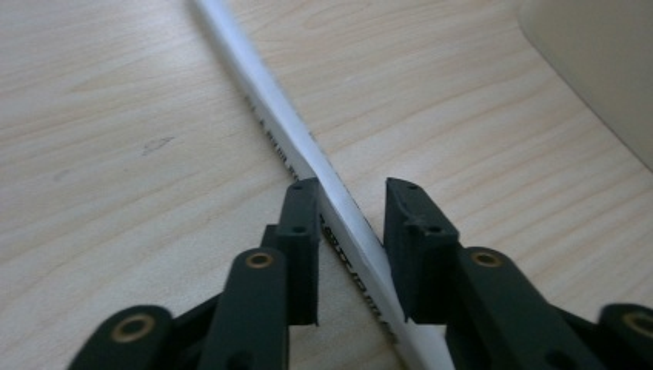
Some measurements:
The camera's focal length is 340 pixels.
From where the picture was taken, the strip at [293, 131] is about 0.125 m away.
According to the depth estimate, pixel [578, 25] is 0.138 m from the camera.
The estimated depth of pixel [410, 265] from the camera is 0.075 m.
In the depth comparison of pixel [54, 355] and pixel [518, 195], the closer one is pixel [54, 355].
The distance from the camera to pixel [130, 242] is 0.107 m.
